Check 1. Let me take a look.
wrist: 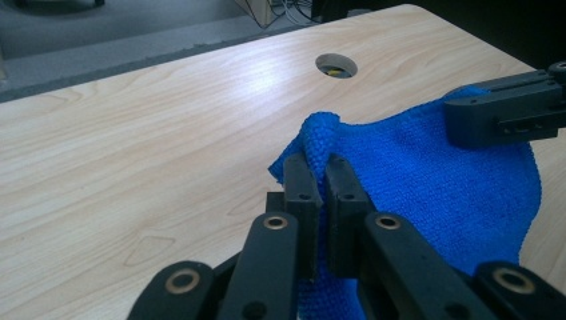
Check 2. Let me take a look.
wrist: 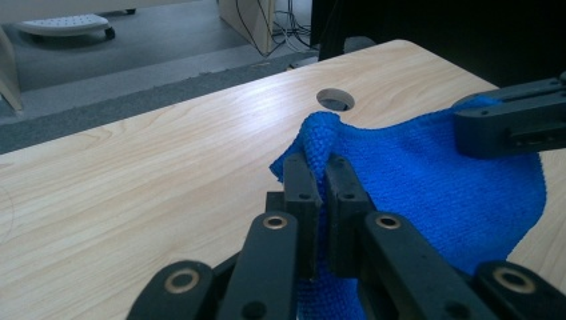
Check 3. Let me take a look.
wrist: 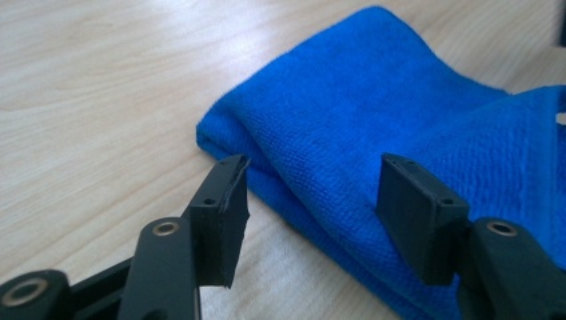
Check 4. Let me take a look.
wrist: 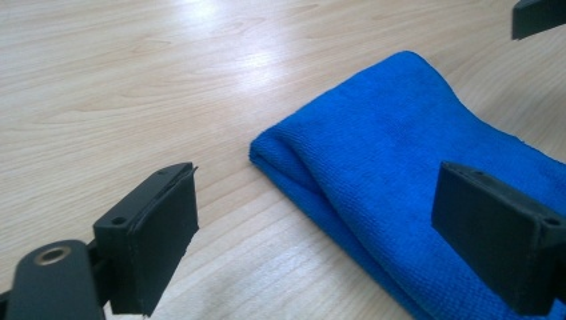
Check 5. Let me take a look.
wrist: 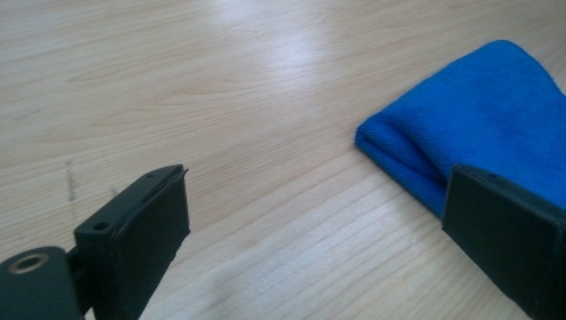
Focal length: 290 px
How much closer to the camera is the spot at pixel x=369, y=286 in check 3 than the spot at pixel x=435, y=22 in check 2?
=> 92.5 cm
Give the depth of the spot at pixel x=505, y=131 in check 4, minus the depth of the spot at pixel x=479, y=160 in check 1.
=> 8.0 cm
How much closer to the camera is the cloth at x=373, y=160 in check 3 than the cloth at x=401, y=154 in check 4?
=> 4.7 cm
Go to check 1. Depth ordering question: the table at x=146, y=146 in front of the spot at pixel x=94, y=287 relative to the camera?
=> no
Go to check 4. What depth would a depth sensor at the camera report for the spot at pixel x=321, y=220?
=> 15.1 cm
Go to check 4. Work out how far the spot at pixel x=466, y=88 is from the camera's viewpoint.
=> 24.7 cm
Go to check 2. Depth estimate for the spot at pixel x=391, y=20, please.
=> 122.1 cm
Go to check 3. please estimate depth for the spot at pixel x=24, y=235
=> 12.8 cm
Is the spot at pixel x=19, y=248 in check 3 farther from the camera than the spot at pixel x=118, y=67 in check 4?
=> no
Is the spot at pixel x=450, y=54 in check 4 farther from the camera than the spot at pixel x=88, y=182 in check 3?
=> yes
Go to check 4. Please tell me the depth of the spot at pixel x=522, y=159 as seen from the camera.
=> 18.1 cm
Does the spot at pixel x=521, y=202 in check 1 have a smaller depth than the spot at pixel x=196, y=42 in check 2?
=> yes
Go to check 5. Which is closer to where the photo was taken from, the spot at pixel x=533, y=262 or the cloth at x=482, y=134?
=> the spot at pixel x=533, y=262
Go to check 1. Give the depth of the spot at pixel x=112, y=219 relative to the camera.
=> 19.0 cm
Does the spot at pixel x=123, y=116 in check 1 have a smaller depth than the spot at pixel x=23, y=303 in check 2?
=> no
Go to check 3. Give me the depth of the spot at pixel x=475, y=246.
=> 6.2 cm
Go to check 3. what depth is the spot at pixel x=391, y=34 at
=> 17.6 cm
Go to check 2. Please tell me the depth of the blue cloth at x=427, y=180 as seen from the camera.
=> 12.2 cm
